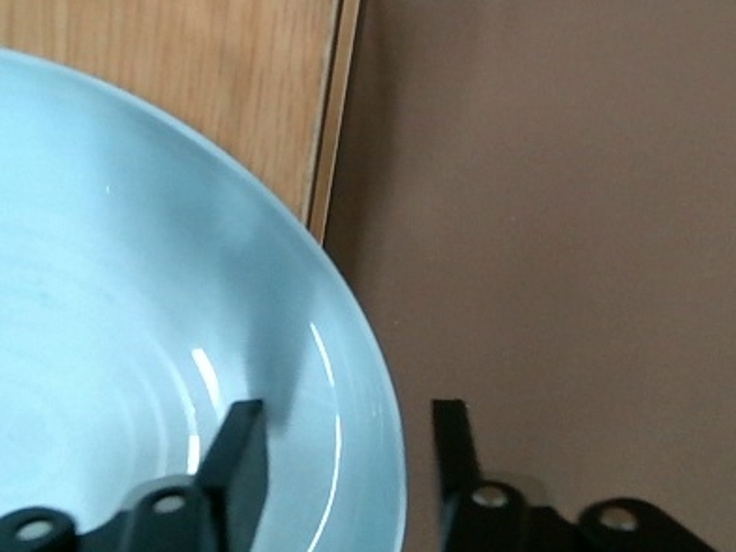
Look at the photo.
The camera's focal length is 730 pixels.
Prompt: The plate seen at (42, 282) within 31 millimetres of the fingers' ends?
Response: no

